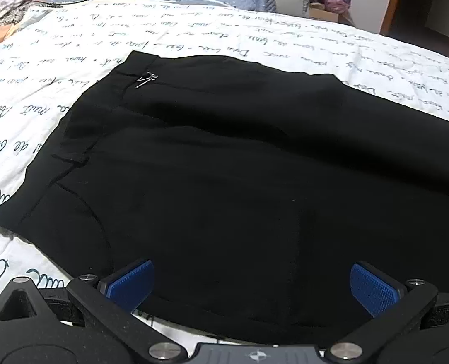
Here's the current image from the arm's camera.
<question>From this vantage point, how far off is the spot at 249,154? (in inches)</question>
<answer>12.4 inches</answer>
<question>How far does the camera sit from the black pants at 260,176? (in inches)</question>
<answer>11.6 inches</answer>
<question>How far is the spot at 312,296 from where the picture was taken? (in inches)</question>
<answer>8.3 inches</answer>
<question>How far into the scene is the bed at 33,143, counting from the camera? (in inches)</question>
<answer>12.9 inches</answer>
